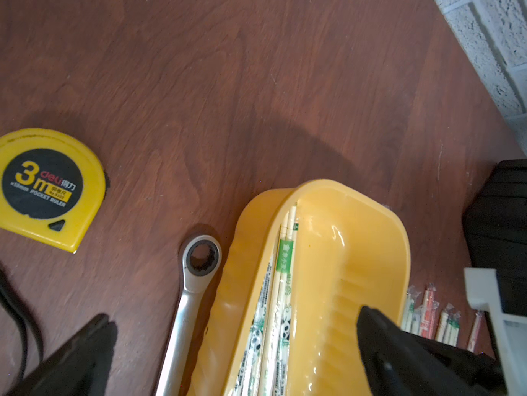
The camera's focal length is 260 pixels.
Is a small rightward camera yaw a good way to centre the yellow tape measure?
no
Left or right: which direction should I push the shallow yellow plastic storage box seen at 353,256 to widen its gap from the photo's centre line?
right
If the gripper must move toward the yellow tape measure, should it shift left or right in the camera image?
left
Turning the image 90 degrees counterclockwise, in which half would the shallow yellow plastic storage box seen at 353,256 land, bottom or top?
top
